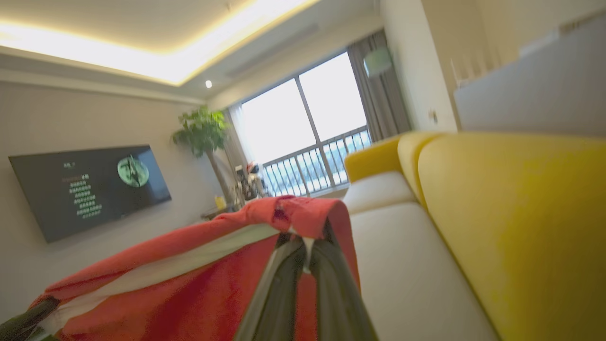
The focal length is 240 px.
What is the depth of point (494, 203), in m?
0.419
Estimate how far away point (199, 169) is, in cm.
308.3
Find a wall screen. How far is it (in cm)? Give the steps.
Location: (85, 184)
Endpoints: (80, 150), (105, 223)
Apparent span = sqrt((105 - 80)^2 + (223 - 150)^2) = 77 px
Physical span: about 65.3 cm
Depth = focal length * physical span / apparent span = 240 * 65.3 / 77 = 203.5 cm
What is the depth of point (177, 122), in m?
3.022
